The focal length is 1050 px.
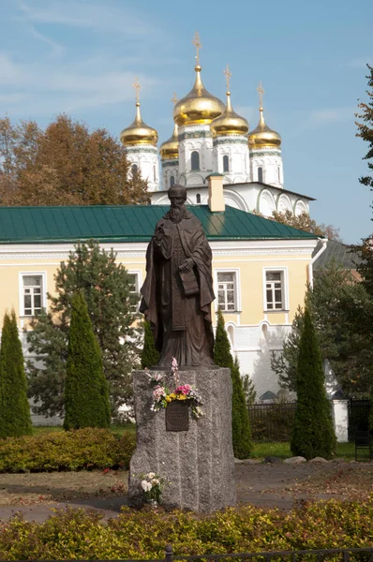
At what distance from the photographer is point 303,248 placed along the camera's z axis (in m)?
32.4

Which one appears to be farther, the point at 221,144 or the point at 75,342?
the point at 221,144

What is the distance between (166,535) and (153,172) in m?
66.6

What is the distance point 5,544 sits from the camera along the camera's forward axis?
300 inches

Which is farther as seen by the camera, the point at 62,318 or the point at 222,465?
the point at 62,318

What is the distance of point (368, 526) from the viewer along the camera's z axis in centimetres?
748

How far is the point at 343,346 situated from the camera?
3184 cm

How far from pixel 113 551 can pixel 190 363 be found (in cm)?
290

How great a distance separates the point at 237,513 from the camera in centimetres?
812

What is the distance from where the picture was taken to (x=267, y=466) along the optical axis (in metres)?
16.0

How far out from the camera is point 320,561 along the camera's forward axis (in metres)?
6.21

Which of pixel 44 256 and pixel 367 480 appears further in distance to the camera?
pixel 44 256

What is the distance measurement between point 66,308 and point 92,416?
28.2 feet

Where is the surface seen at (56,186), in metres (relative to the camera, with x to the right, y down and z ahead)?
(-5.24, -3.80, 42.53)

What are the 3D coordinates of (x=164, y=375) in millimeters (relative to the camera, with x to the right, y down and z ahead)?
(-206, 879, 9836)

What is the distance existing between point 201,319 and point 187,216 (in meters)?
1.02

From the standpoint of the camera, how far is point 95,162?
43.7 metres

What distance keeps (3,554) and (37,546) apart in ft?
0.79

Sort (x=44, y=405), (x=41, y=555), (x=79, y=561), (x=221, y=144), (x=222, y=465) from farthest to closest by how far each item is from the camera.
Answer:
(x=221, y=144)
(x=44, y=405)
(x=222, y=465)
(x=41, y=555)
(x=79, y=561)

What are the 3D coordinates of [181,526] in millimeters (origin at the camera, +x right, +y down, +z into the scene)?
(-38, 1827, 7828)

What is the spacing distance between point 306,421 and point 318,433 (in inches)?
11.4

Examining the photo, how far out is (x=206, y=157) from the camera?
69375 millimetres

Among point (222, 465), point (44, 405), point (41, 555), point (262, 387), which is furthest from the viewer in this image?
point (262, 387)
